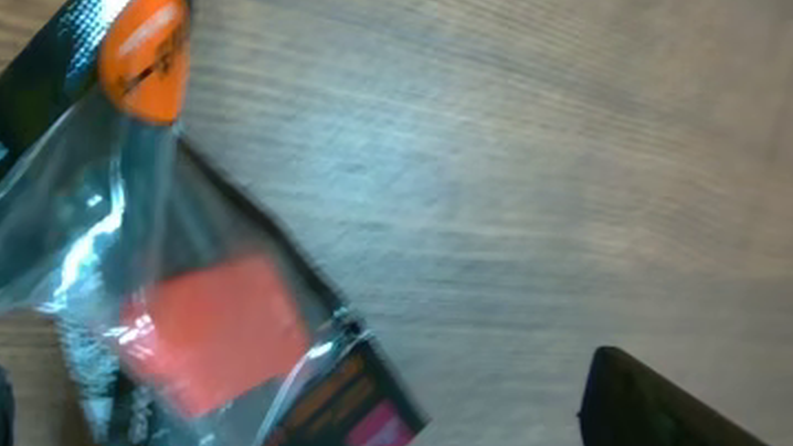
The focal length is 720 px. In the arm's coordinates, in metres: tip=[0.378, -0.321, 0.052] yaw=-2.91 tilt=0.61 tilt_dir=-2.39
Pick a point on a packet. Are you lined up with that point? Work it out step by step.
Packet: pixel (82, 224)
Where the gripper would land if lowered vertically: (197, 308)
Gap right in the image ≈ -0.020 m
Gap up in the image ≈ 0.019 m
Image right, in the arm's axes = (cos(yaw), sin(yaw)) = (cos(-2.91), sin(-2.91)) = (-0.973, -0.230)
Image up, in the arm's axes = (-sin(yaw), cos(yaw)) = (0.230, -0.973)
Move = gap right × image right + gap up × image up = -0.020 × (-0.973, -0.230) + 0.019 × (0.230, -0.973) = (0.024, -0.014) m
New position = tip + move = (0.378, -0.321) + (0.024, -0.014) = (0.402, -0.335) m
Length of the move = √(0.024² + (-0.014)²) = 0.028 m
Lined up (within 0.02 m)? 0.028 ≥ 0.02, so no
